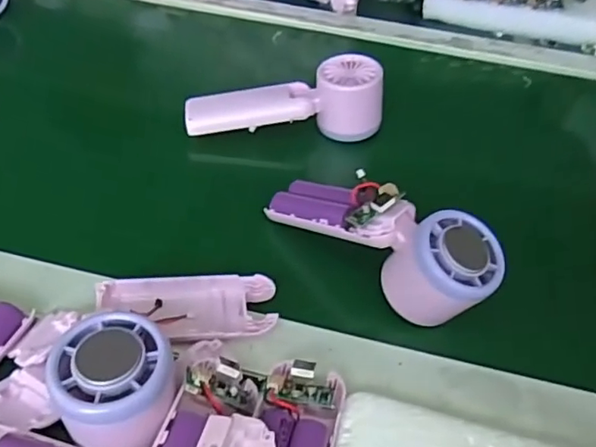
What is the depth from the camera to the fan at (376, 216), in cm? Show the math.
Edge pixels: (296, 179), (470, 307)
True span parallel to the image plane ≈ 13.7 cm
Span in pixels = √((470 - 296)² + (307 - 179)²) = 216 px
Focal length ≈ 570 px
Depth = focal length × true span / span in pixels = 570 × 13.7 / 216 = 36.2 cm
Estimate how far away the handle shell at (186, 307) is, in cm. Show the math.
Edge pixels: (95, 302), (274, 295)
True span parallel to the image plane ≈ 10.7 cm
Span in pixels = √((274 - 95)² + (302 - 295)²) = 179 px
Depth = focal length × true span / span in pixels = 570 × 10.7 / 179 = 34.1 cm
